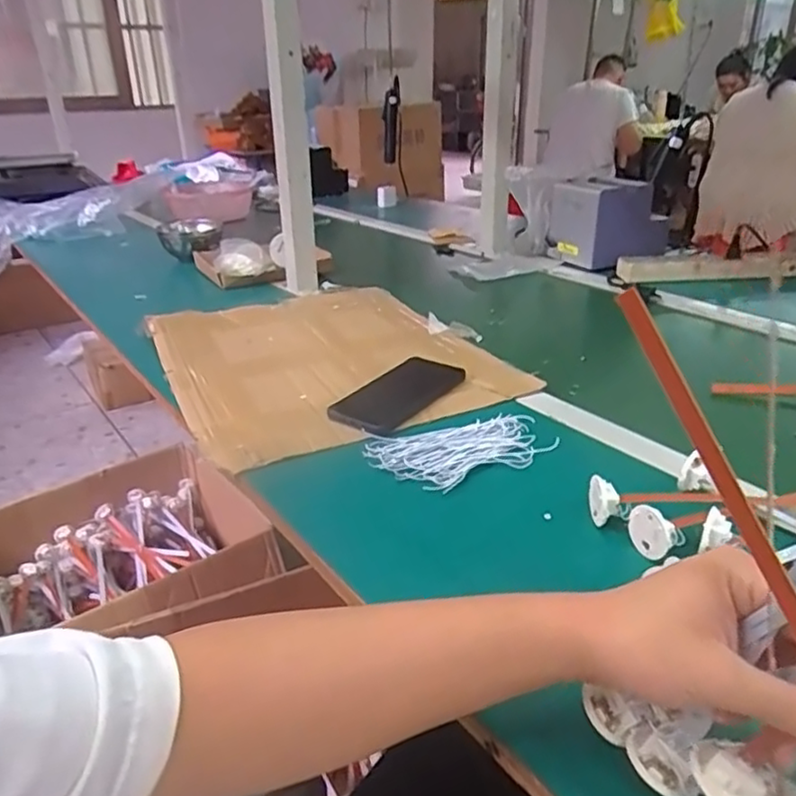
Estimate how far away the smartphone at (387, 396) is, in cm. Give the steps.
Opposite edges: (328, 416), (465, 372)
Real size across the line of sight: about 15.8 cm
Apparent size = sqrt((465 - 328)^2 + (416 - 372)^2) = 144 px
Focal length: about 660 px
Depth = focal length * real size / apparent size = 660 * 15.8 / 144 = 72.4 cm
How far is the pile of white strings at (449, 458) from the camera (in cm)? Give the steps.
Opposite edges: (379, 469), (558, 437)
Real size across the line of sight: about 17.3 cm
Apparent size = sqrt((558 - 379)^2 + (469 - 437)^2) = 182 px
Depth = focal length * real size / apparent size = 660 * 17.3 / 182 = 62.7 cm
